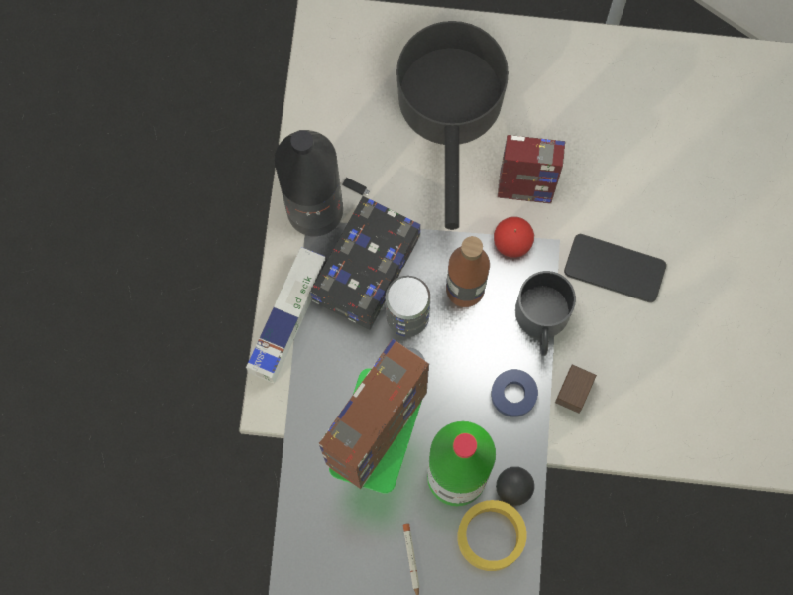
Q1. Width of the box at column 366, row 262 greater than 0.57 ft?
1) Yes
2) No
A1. 2

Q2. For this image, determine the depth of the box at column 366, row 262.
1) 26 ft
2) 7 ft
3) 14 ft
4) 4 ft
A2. 2

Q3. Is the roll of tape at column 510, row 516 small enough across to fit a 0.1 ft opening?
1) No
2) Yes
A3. 1

